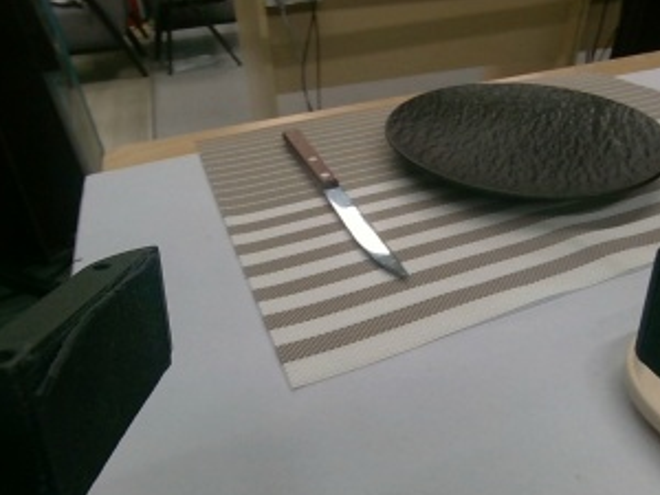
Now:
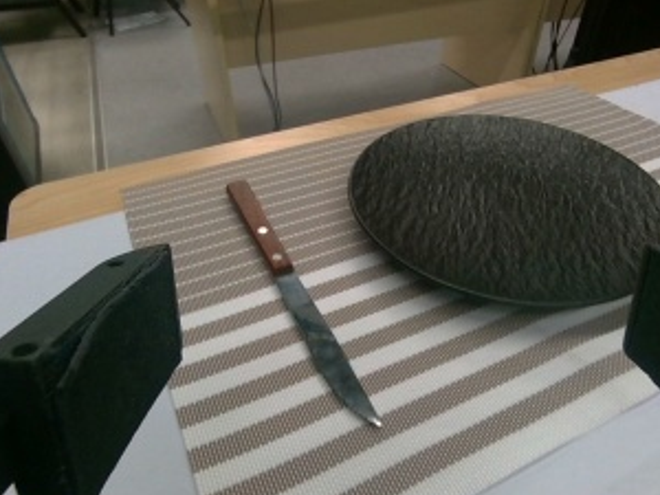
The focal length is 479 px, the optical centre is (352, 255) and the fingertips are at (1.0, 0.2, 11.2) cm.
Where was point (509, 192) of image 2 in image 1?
[526, 137]
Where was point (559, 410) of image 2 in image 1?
[561, 274]
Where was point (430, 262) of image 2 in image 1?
[453, 175]
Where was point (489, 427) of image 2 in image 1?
[500, 282]
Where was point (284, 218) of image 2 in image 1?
[331, 157]
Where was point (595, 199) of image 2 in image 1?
[603, 139]
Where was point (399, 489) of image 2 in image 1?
[422, 316]
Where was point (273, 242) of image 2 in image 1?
[322, 166]
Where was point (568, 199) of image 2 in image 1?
[579, 140]
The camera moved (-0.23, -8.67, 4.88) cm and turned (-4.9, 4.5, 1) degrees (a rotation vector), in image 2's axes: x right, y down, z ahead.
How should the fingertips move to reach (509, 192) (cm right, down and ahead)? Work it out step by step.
Match in image 1: (526, 137)
Lens distortion: small
Without the rotation = (526, 137) rotated by (4.9, -4.5, -1) degrees = (486, 93)
Parallax in y = 93 - 192 = -99 px
Pixels from centre = 93 - 255 = -162 px
Depth = (focal length * move down - pixels from centre * move ahead) / parallax = (479 * (-8.67) - (-162) * 4.88) / (-99) = (-4152.93 - (-790.56)) / (-99) = -3362.37 / (-99) = 34.0 cm
Right of the camera = (x - centre x) * depth / focal length = (509 - 352) * 34.0 / 479 = 11.1 cm
Down from the camera = (y - centre y) * depth / focal length = (192 - 255) * 34.0 / 479 = -4.5 cm
Offset = (right, down, depth) - fingertips = (11.1, -4.5, 34.0) - (1.0, 0.2, 11.2) = (10.1, -4.7, 22.8) cm
Between the fingers? no
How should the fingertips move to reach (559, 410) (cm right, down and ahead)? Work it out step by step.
Match in image 1: (561, 274)
Lens distortion: small
Without the rotation = (561, 274) rotated by (4.9, -4.5, -1) degrees = (518, 230)
Parallax in y = 230 - 410 = -180 px
Pixels from centre = 230 - 255 = -25 px
Depth = (focal length * move down - pixels from centre * move ahead) / parallax = (479 * (-8.67) - (-25) * 4.88) / (-180) = (-4152.93 - (-122)) / (-180) = -4030.93 / (-180) = 22.4 cm
Right of the camera = (x - centre x) * depth / focal length = (559 - 352) * 22.4 / 479 = 9.7 cm
Down from the camera = (y - centre y) * depth / focal length = (410 - 255) * 22.4 / 479 = 7.2 cm
Offset = (right, down, depth) - fingertips = (9.7, 7.2, 22.4) - (1.0, 0.2, 11.2) = (8.7, 7.0, 11.2) cm
Between the fingers? no
